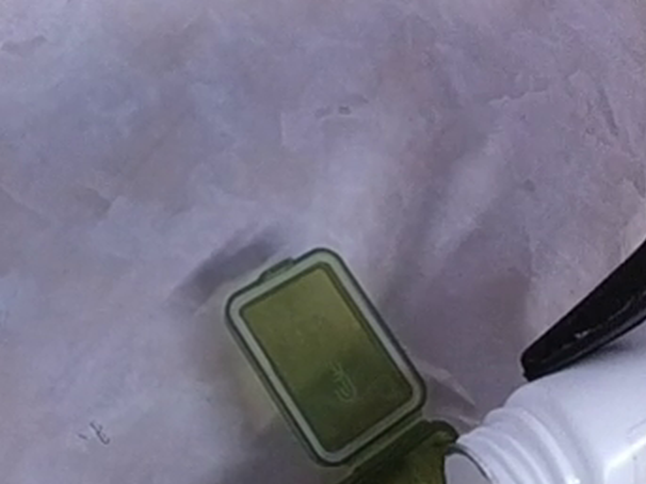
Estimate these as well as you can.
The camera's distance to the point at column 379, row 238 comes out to 6.8 in.
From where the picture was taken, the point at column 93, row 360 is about 5.4 in away.
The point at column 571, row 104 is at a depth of 8.7 in.
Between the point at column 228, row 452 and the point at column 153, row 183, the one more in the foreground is the point at column 228, row 452.
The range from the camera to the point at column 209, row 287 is 6.0 in.
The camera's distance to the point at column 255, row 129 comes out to 6.8 in.
